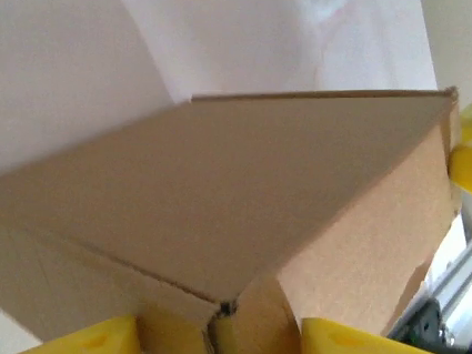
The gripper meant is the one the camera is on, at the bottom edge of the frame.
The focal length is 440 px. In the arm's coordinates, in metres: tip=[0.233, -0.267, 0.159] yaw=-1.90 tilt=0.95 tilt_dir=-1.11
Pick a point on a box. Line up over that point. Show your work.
Box: pixel (219, 220)
Where the gripper would land: (218, 340)
Offset right in the picture ≈ 0.009 m
Offset up in the picture ≈ 0.026 m
Picture right, in the arm's axes = (cos(yaw), sin(yaw)) = (cos(-1.90), sin(-1.90)) = (-0.323, -0.946)
Picture up, in the arm's axes = (-sin(yaw), cos(yaw)) = (0.946, -0.323)
Move = offset right × picture right + offset up × picture up = 0.009 × (-0.323, -0.946) + 0.026 × (0.946, -0.323) = (0.022, -0.017) m
Target = tip + move = (0.233, -0.267) + (0.022, -0.017) = (0.255, -0.284) m
Distance to move = √(0.022² + (-0.017)²) = 0.028 m
Lined up to begin with (within 0.02 m)? 0.028 ≥ 0.02, so no
